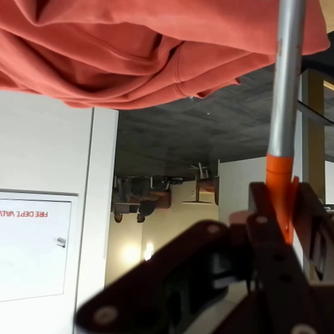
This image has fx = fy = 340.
Q1. How long would a straight line from the spot at column 131, row 130 to the orange cap at column 278, row 174 be?
A) 1.8 feet
B) 12.4 feet
C) 6.5 feet
D) 3.4 feet
A1. B

Q2. Tell me how far into the scene the spot at column 195, row 200 sits, measured from the camera.
A) 3.1 feet
B) 10.9 feet
C) 5.8 feet
D) 20.3 feet
A2. D

Q3. Which is more close to camera, the spot at column 215, row 33 or the orange cap at column 278, row 174?
A) the orange cap at column 278, row 174
B) the spot at column 215, row 33
A3. A

Q4. Is the spot at column 11, row 23 less than 2 feet out from the lens?
A) No
B) Yes
A4. B

Q5. Estimate the camera's range to the spot at column 125, row 191.
A) 19.9 feet
B) 171.1 feet
C) 83.6 feet
D) 40.8 feet
A5. A

Q6. So how far is the spot at column 11, row 23 from the spot at column 231, row 182?
A) 8.9 feet
B) 17.3 feet
A6. B

Q7. Estimate the real-world distance between the spot at column 195, row 200 and the spot at column 275, row 249.
A) 20.2 feet
B) 12.5 feet
C) 32.5 feet
D) 52.4 feet
A7. A

